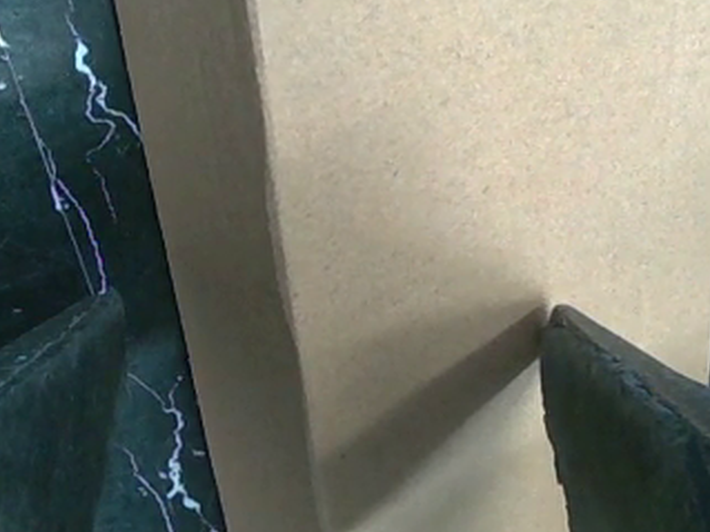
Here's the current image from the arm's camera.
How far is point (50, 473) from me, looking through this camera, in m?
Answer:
0.114 metres
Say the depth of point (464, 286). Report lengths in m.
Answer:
0.134 metres
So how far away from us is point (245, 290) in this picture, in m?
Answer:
0.129 metres
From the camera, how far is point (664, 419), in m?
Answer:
0.094 metres
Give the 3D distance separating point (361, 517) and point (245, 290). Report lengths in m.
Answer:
0.042 metres
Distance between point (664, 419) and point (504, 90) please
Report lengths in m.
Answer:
0.052 metres
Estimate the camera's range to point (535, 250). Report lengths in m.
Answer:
0.140 metres
